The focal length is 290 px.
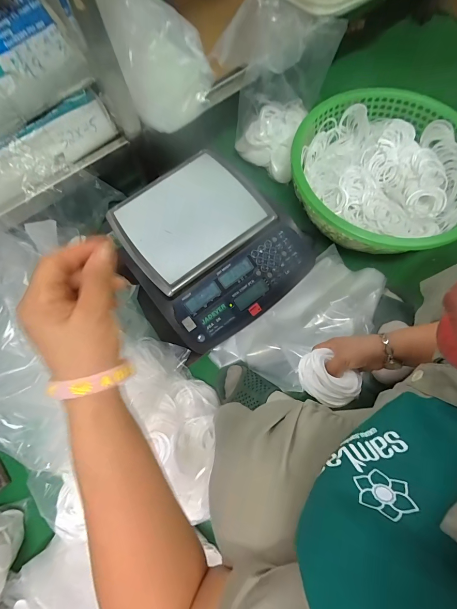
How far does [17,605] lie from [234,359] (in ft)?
1.747

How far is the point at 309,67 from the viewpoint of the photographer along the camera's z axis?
771 mm

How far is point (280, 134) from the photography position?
0.773 metres

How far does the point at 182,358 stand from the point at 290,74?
0.750 metres

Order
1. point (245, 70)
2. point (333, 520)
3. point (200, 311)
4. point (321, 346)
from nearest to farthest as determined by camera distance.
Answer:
point (333, 520), point (321, 346), point (200, 311), point (245, 70)

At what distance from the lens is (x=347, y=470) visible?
0.190m

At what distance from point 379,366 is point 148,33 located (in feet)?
2.315

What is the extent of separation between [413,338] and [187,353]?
1.314 feet

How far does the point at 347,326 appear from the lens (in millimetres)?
600

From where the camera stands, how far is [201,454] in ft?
1.781

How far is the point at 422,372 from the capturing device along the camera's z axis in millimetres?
301

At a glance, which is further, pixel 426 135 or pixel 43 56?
pixel 426 135

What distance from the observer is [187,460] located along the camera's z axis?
1.674 feet

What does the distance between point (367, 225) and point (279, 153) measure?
304 mm

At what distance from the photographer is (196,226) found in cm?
61.6

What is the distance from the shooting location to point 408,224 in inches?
26.94

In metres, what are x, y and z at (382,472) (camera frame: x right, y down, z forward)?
(0.099, 0.108, 0.187)

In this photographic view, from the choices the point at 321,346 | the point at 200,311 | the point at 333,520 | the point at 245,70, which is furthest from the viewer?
the point at 245,70

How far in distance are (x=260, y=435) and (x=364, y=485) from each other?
0.346 ft

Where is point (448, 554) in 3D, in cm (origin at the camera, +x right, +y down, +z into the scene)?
(9.6, 10.9, 12.6)

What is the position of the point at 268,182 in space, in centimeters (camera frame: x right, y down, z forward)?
(10.7, -33.1, 78.7)

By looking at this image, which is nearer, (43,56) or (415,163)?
(43,56)

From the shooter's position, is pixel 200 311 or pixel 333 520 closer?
pixel 333 520
